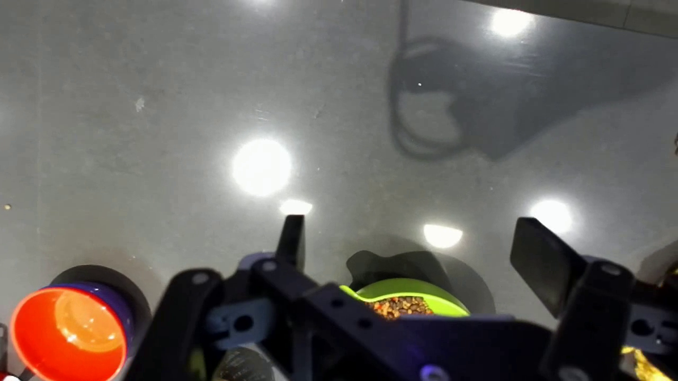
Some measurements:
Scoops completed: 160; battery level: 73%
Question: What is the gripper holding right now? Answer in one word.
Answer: Nothing

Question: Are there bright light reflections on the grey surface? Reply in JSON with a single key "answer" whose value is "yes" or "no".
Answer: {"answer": "yes"}

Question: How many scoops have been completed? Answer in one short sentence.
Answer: 160 scoops have been completed.

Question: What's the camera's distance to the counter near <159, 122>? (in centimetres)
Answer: 46cm

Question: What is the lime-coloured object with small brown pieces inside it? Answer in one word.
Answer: Bowl

